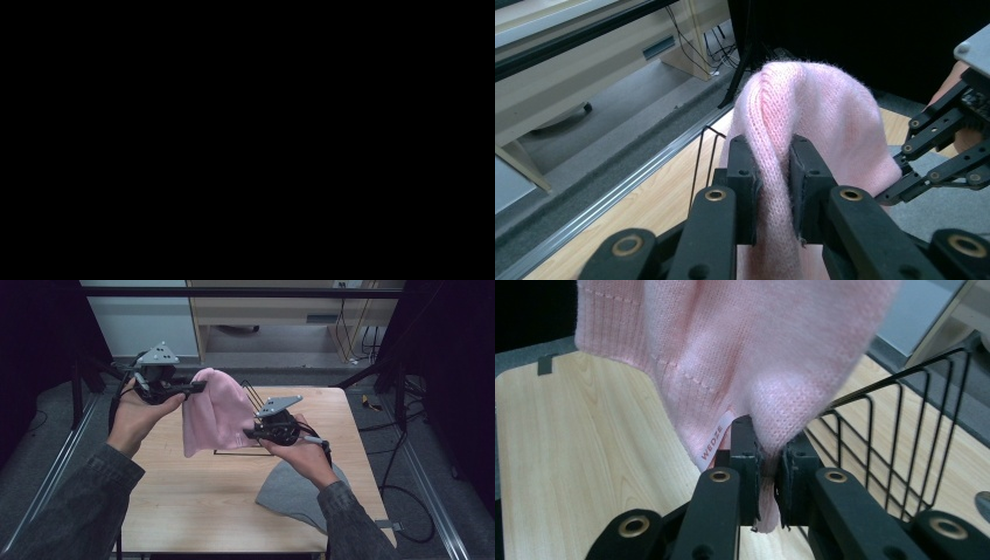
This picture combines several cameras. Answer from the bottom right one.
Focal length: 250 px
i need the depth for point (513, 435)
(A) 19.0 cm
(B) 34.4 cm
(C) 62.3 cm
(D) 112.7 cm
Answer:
B
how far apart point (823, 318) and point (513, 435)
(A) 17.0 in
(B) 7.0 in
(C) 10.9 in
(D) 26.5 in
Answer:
A
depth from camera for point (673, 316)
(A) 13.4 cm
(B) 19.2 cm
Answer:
A
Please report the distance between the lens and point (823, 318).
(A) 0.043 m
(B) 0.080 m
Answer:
B
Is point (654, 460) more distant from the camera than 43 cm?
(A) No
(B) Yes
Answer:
A
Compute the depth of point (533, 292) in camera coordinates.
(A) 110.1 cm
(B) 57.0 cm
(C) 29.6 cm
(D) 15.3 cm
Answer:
A
